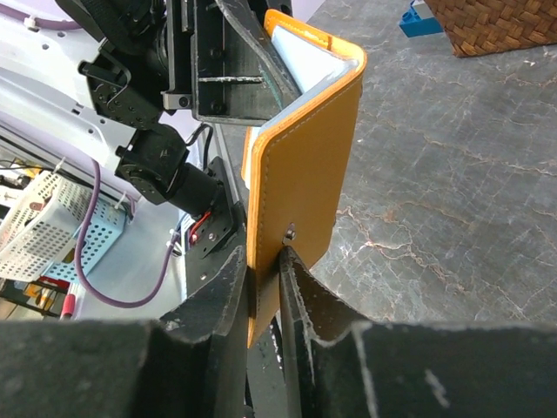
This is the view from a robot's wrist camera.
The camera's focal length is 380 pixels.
the basket near x=489, y=26 distance from fingertips:
26.8cm
